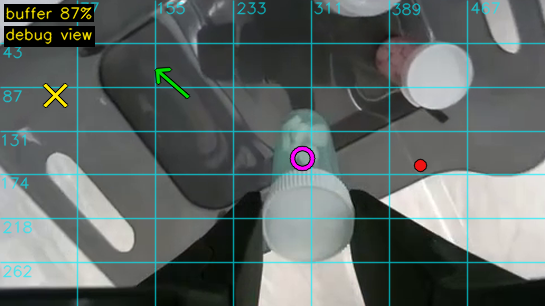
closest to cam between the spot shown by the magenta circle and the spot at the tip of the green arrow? the spot shown by the magenta circle
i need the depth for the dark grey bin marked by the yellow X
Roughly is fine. 0.21 m
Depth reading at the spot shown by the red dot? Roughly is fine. 0.22 m
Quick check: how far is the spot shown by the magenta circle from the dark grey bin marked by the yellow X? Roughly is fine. 0.17 m
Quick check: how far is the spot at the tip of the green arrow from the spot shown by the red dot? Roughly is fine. 0.16 m
